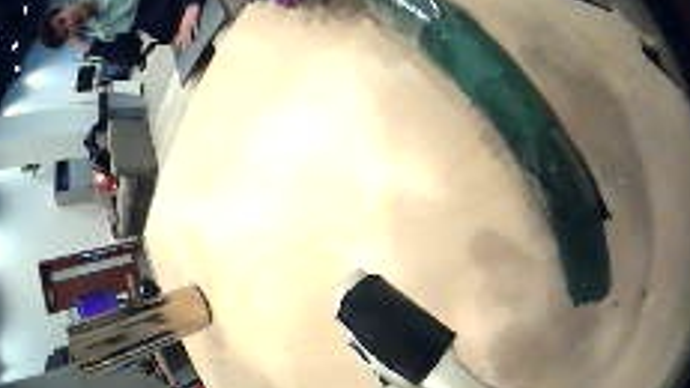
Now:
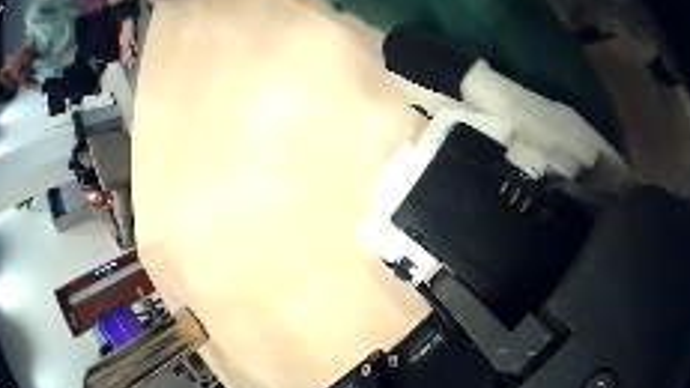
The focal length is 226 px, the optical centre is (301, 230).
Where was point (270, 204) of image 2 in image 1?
[363, 143]
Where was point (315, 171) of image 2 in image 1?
[416, 114]
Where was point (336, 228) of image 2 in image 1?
[428, 160]
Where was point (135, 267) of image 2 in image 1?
[124, 260]
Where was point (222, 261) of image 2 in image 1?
[277, 213]
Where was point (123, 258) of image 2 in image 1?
[115, 247]
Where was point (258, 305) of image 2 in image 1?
[309, 260]
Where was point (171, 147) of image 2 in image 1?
[250, 101]
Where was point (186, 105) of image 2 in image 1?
[285, 63]
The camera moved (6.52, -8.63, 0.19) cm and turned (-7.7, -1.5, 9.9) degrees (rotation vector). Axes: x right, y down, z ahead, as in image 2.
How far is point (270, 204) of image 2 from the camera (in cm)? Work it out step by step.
In image 1: (363, 143)
Lens distortion: small
With the camera's turn undone = (363, 143) rotated by (7.7, 1.5, -9.9) degrees = (354, 94)
Parallax in y = 94 − 204 = -110 px
Pixels from centre = 94 − 230 = -136 px
Depth = (focal length × move down − pixels from centre × move ahead) / parallax = (226 × (-8.63) − (-136) × 0.19) / (-110) = (-1950.38 − (-25.84)) / (-110) = -1924.54 / (-110) = 17.5 cm
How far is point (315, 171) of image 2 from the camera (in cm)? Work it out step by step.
In image 1: (416, 114)
Lens distortion: too large to triangulate
Depth ≈ 13.1 cm
